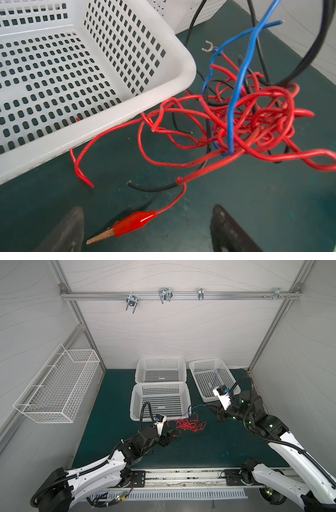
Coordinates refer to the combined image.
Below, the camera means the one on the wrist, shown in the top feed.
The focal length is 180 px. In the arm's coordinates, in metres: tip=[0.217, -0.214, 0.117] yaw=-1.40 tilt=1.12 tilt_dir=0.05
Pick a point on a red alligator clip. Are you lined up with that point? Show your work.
Red alligator clip: pixel (134, 223)
Going straight down, the gripper lands at: (115, 239)
Error right in the image ≈ 0.017 m
Error up in the image ≈ 0.012 m
Image right, in the arm's axes = (cos(yaw), sin(yaw)) = (cos(-1.40), sin(-1.40)) = (0.170, -0.985)
Image up, in the arm's axes = (-sin(yaw), cos(yaw)) = (0.985, 0.170)
Move = error right * image right + error up * image up = 0.017 * (0.170, -0.985) + 0.012 * (0.985, 0.170) = (0.015, -0.015) m
Target = tip + move = (0.217, -0.214) + (0.015, -0.015) = (0.232, -0.229) m
Length of the move = sqrt(0.015^2 + (-0.015)^2) = 0.021 m
Lined up (within 0.02 m)? 0.021 >= 0.02, so no
